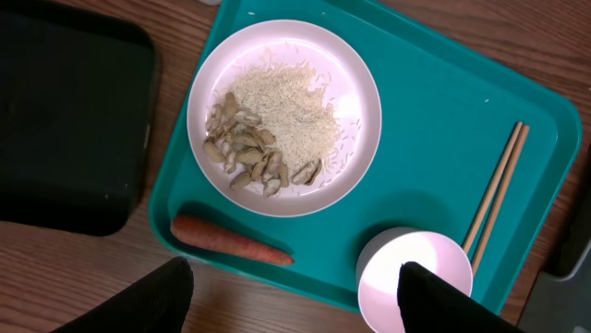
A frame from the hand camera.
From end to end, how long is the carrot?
It comes to about 12.6cm.
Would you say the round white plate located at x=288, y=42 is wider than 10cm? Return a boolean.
True
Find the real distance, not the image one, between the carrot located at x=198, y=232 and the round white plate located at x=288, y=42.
Looks like 20.3cm.
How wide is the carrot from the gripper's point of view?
About 2.1cm.
